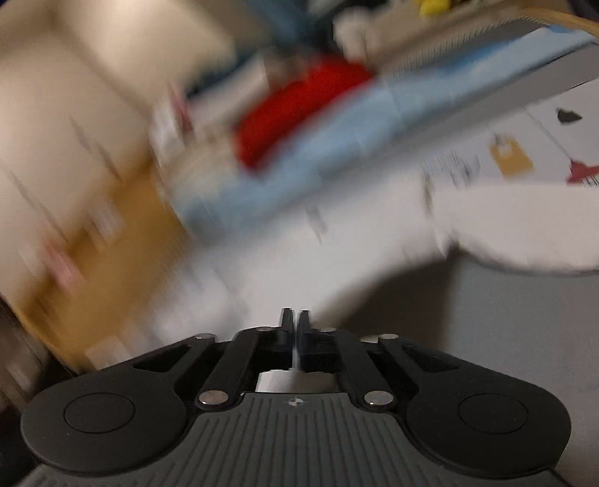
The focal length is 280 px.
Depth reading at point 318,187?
The distance from the camera to point 318,187 is 797 mm.
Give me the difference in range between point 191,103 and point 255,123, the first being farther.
Depth-wise, point 191,103 exceeds point 255,123 by 176 mm.
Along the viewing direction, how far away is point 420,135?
The z-distance from the camera to point 420,135 is 583 mm.
